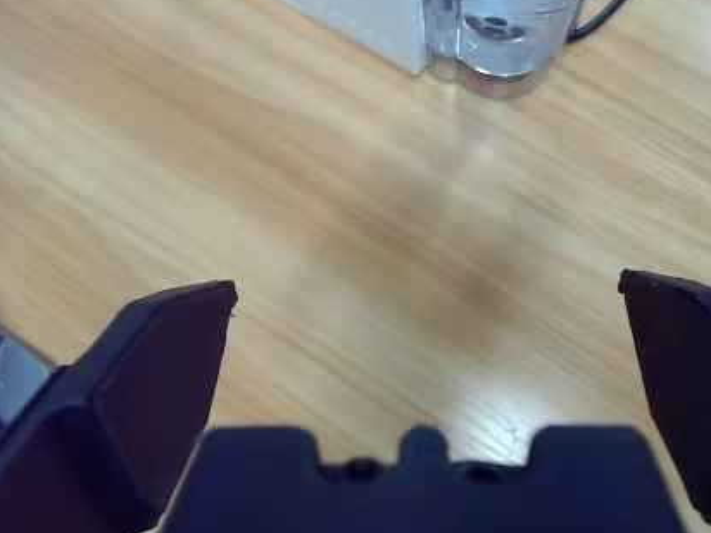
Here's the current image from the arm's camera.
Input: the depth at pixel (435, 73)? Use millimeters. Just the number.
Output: 323
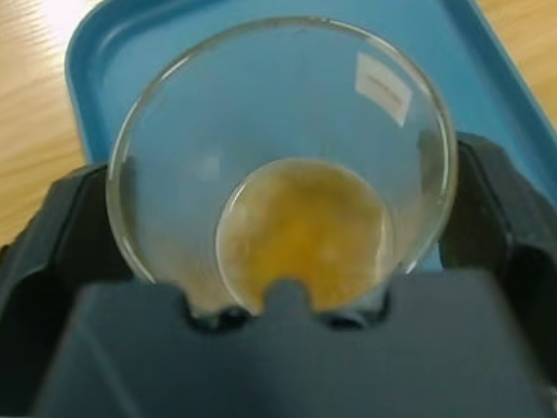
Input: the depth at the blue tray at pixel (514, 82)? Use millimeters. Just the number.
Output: 173
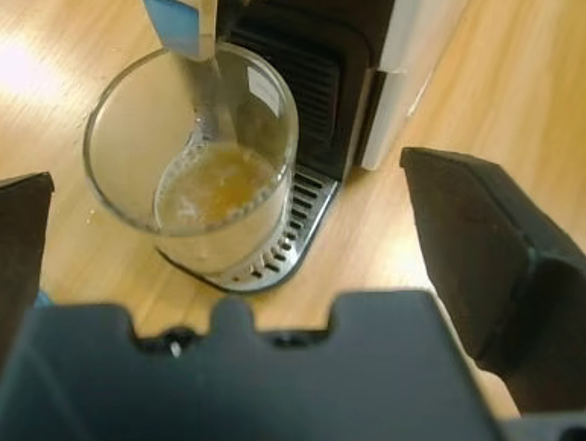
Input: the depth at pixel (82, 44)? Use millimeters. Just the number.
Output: 292
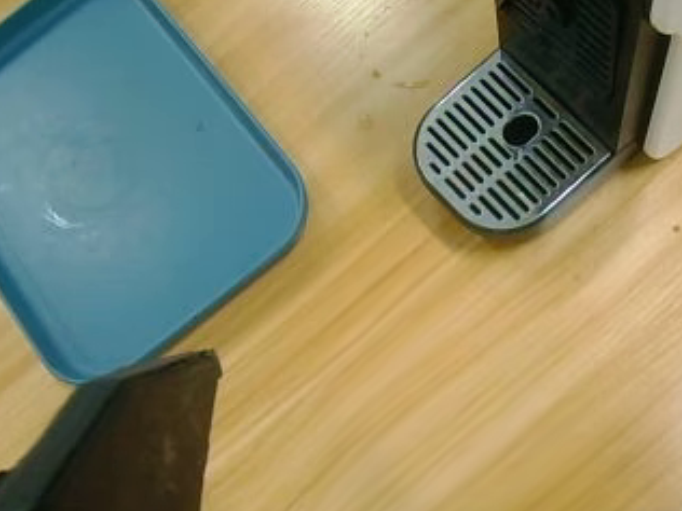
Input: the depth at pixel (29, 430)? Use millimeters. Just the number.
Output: 374
